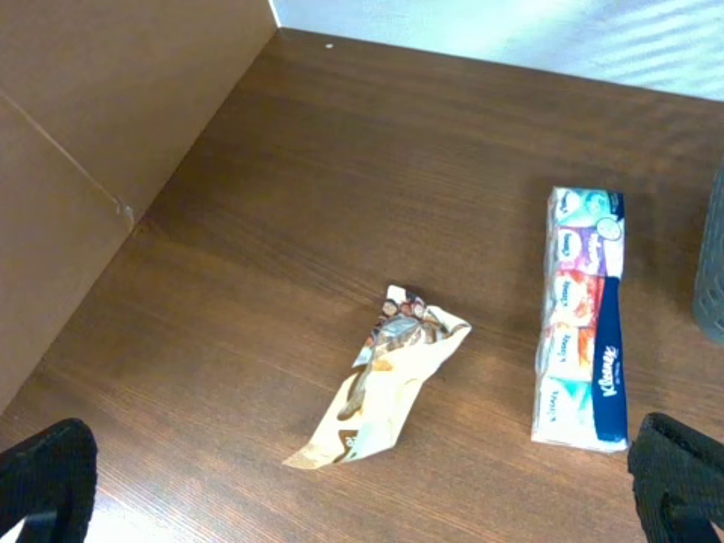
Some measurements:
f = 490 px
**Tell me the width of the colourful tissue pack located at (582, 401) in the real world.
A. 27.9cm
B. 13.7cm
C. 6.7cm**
C

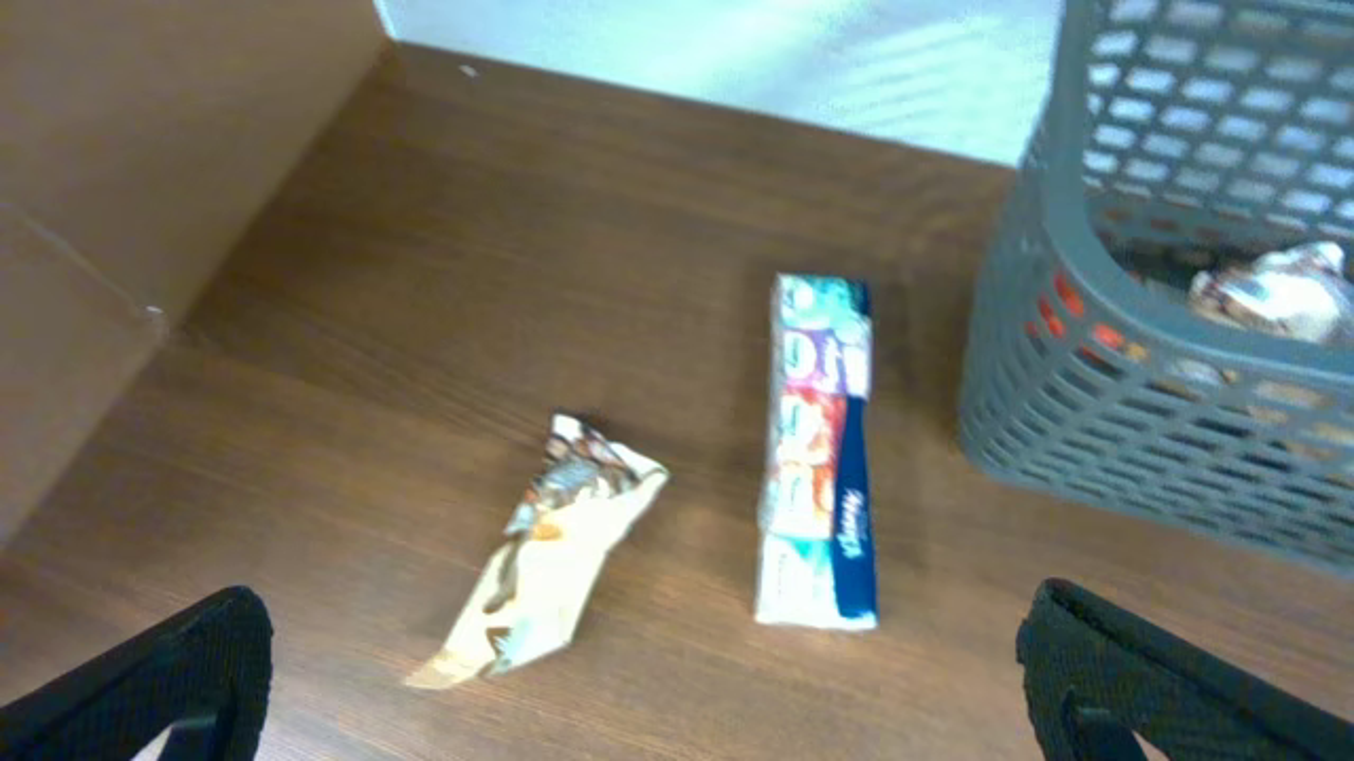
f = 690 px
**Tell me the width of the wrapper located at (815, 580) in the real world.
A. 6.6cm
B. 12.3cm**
A

